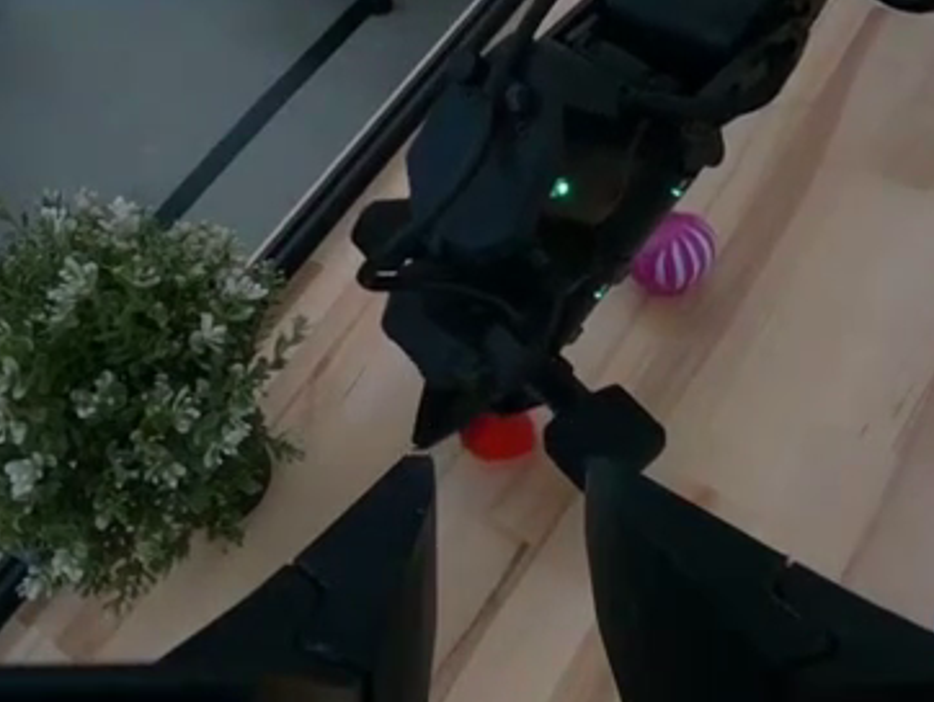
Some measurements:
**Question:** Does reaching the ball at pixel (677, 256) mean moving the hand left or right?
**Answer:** right

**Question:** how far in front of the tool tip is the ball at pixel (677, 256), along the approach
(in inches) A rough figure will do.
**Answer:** 15 in

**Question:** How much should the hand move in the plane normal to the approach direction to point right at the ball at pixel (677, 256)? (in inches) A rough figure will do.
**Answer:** right 5 in / down 2 in

